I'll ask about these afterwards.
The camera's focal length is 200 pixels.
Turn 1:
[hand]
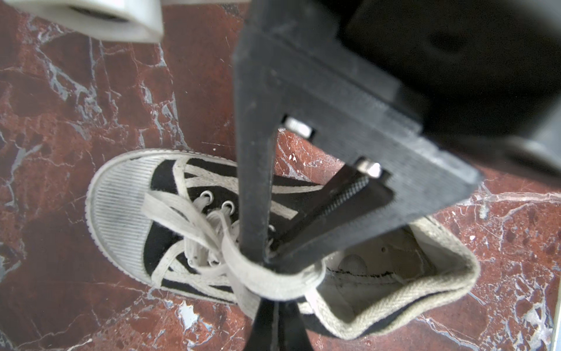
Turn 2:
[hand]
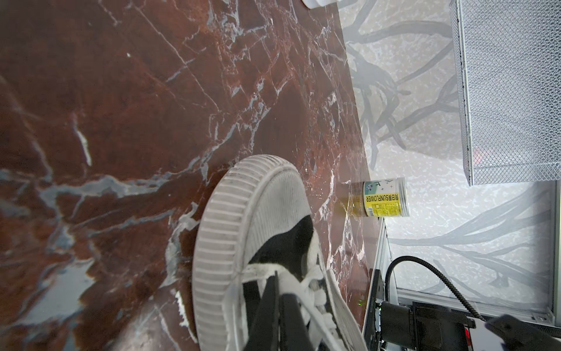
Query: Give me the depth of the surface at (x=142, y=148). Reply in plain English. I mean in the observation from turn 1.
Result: The surface at (x=142, y=148) sits about 16.4 cm away.
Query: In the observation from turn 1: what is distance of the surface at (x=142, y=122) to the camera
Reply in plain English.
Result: Approximately 16.4 cm.
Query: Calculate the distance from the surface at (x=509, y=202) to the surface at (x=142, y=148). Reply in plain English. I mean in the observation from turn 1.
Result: 33.3 cm or so.
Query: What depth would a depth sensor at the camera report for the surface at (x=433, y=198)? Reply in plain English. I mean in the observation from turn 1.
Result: About 5.0 cm.
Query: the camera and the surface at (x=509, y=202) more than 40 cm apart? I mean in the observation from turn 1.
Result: No
